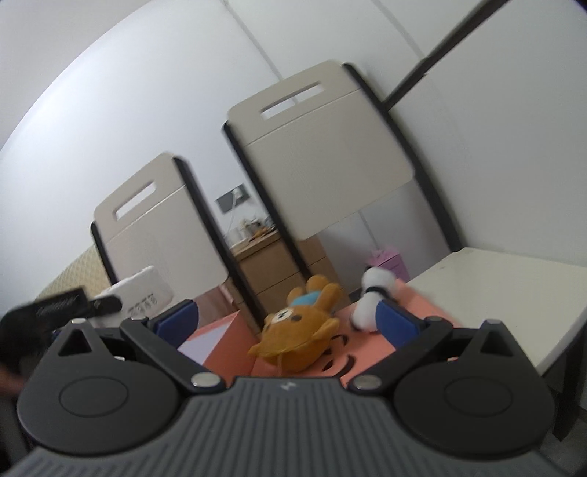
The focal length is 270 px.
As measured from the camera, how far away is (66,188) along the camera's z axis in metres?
1.443

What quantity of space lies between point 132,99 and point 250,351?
5.717 feet

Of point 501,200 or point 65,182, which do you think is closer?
point 501,200

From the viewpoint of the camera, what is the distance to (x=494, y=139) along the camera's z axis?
295mm

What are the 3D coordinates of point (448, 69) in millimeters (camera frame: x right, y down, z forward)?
(242, -254, 302)

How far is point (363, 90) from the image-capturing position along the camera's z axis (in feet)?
1.753

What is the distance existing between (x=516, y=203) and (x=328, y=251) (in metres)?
1.190

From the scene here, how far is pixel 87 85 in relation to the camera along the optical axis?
138.8 centimetres

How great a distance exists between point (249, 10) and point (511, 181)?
4.620 feet

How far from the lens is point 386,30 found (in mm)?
372

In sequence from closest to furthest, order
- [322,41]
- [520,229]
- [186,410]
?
[186,410], [520,229], [322,41]

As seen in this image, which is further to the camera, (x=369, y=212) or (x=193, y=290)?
(x=369, y=212)

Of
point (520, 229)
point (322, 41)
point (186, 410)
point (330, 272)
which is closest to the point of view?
point (186, 410)

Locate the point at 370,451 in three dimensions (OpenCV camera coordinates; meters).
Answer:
(0.014, 0.037, 0.035)

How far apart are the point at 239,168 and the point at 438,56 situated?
1232mm

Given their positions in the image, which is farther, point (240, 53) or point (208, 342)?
point (240, 53)

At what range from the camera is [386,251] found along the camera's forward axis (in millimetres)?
1255

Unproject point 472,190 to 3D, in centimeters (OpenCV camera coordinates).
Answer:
(33.8, -8.7, 41.4)

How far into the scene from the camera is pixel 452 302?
36.5 centimetres

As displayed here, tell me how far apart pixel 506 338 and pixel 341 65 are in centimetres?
65.2

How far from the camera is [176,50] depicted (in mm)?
1352

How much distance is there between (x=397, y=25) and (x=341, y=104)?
0.229 metres

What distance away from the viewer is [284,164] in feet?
1.798
